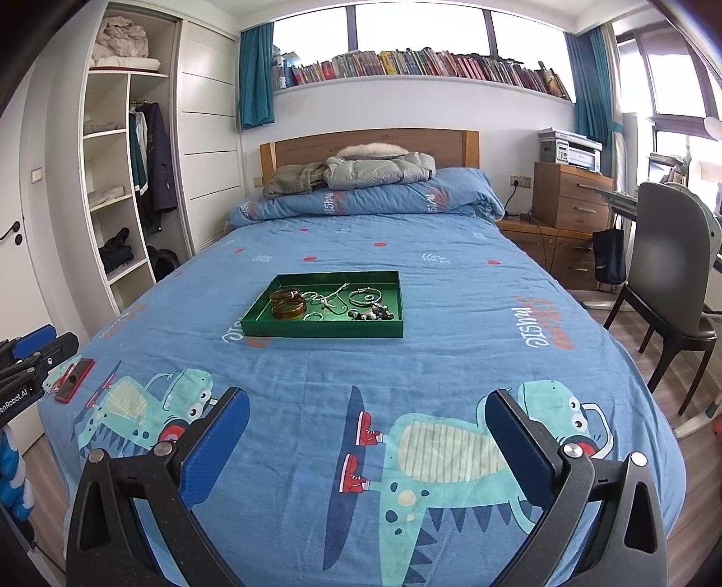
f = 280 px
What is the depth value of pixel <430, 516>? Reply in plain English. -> Along the camera's viewing axis, pixel <430, 516> is 21.7 centimeters out.
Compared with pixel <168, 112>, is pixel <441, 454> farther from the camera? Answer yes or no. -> No
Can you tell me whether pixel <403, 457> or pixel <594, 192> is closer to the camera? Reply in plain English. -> Of pixel <403, 457> and pixel <594, 192>, the one in front from the camera's view is pixel <403, 457>.
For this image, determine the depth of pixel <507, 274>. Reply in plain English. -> Pixel <507, 274> lies at roughly 70.2 centimeters from the camera.
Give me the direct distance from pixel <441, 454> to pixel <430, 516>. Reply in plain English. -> The distance from pixel <441, 454> to pixel <430, 516> is 7.7 centimeters.
